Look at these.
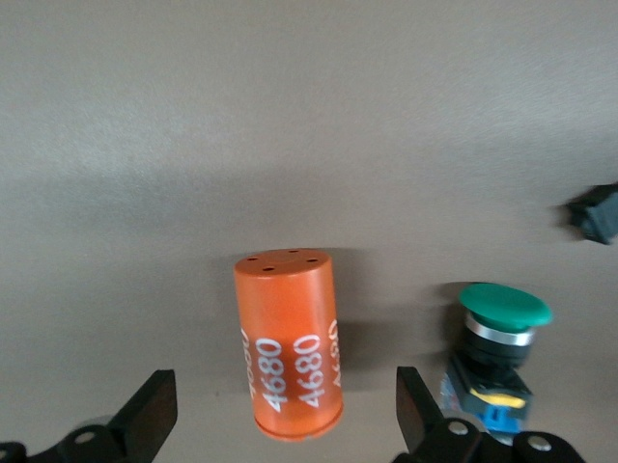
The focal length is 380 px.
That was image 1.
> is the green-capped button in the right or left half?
Right.
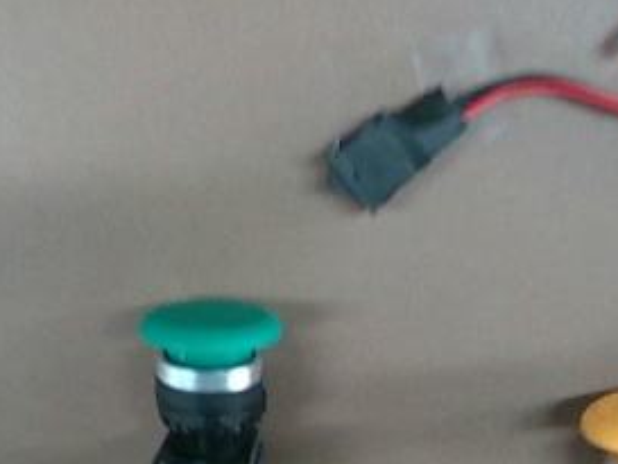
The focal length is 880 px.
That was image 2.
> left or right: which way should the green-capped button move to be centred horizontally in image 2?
Right.
